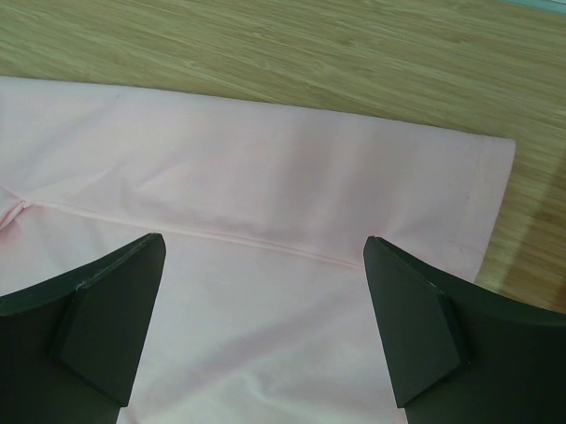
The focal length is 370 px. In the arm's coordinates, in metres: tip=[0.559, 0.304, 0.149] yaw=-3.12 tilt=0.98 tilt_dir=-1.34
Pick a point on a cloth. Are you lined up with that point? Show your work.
Cloth: at (265, 197)
Going straight down, the gripper lands at: (313, 237)
Error right in the image ≈ -0.037 m
Error up in the image ≈ 0.030 m
Image right, in the arm's axes = (cos(yaw), sin(yaw)) = (cos(-3.12), sin(-3.12)) = (-1.000, -0.022)
Image up, in the arm's axes = (-sin(yaw), cos(yaw)) = (0.022, -1.000)
Move = error right * image right + error up * image up = -0.037 * (-1.000, -0.022) + 0.030 * (0.022, -1.000) = (0.038, -0.029) m
Target = tip + move = (0.559, 0.304) + (0.038, -0.029) = (0.597, 0.275) m
Distance to move = sqrt(0.038^2 + (-0.029)^2) = 0.048 m
Lined up (within 0.02 m)? 0.048 >= 0.02, so no
